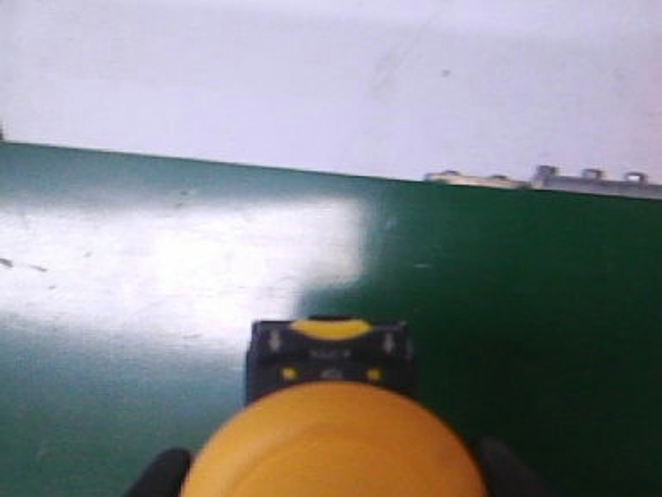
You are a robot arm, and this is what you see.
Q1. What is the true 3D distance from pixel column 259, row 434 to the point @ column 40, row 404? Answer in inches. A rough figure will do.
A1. 8 inches

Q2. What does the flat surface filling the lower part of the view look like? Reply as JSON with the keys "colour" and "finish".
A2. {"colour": "green", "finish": "smooth and shiny, with a bright reflection on the left"}

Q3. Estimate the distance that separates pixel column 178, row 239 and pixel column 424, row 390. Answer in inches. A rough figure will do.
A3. 4 inches

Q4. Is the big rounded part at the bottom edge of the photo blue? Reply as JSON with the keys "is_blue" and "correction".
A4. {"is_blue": false, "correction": "The rounded part is orange, not blue."}

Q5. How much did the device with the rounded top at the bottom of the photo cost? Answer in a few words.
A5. Can't tell from the photo.

